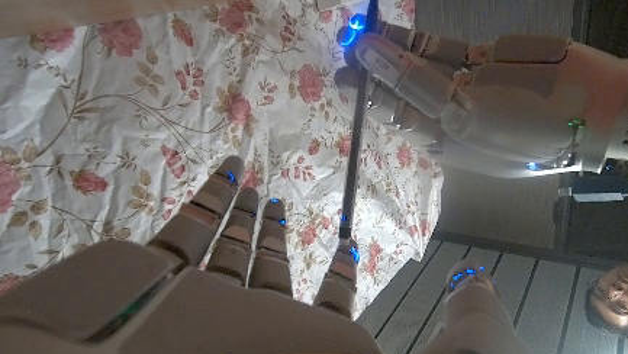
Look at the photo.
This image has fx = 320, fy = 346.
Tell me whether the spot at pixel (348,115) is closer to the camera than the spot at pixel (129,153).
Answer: no
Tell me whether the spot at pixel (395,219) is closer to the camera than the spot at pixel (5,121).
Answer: no
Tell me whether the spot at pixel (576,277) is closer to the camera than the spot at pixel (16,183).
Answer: no
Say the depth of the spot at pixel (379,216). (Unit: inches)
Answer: 38.3 in
